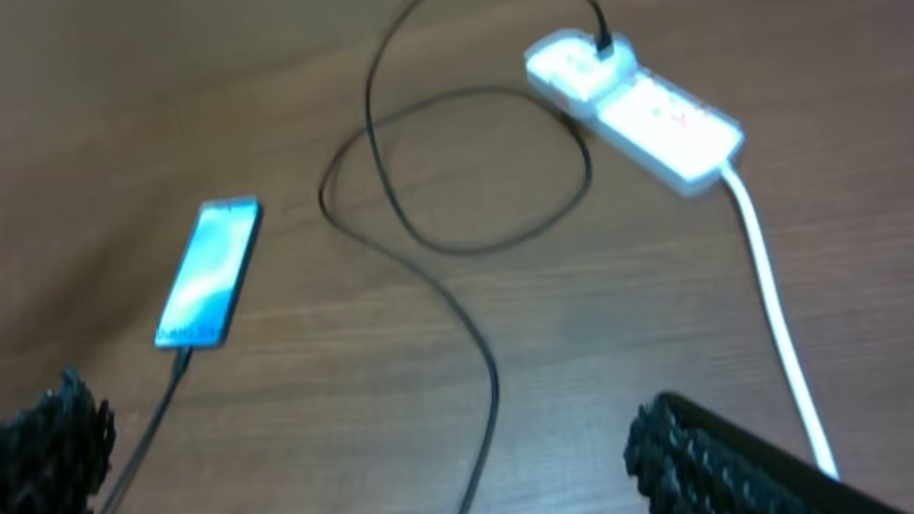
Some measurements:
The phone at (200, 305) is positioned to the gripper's left.
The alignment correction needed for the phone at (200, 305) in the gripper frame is 6.8 inches to the left and 8.3 inches down.
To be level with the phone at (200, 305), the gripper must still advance 13.9 inches.
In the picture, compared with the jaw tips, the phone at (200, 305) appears higher.
